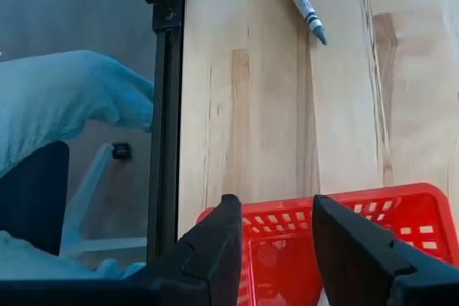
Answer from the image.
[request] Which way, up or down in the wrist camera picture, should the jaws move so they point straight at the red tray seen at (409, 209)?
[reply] down
